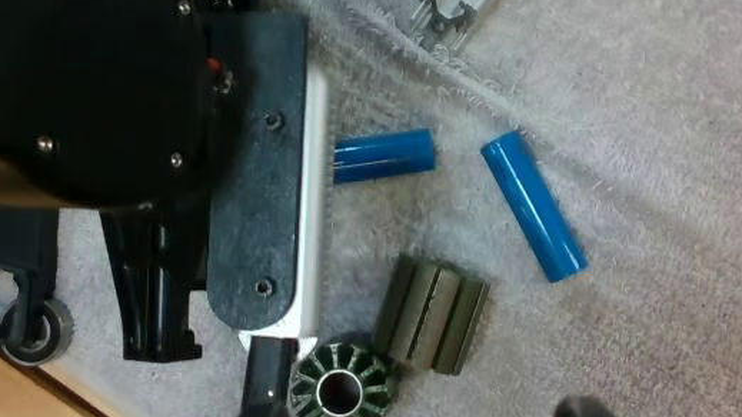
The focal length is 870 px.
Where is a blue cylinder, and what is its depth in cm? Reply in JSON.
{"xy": [509, 156], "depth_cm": 36.1}
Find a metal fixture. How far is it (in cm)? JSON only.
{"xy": [343, 386], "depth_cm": 34.6}
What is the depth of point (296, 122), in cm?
22.2
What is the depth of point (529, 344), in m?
0.372
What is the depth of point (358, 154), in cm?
36.8
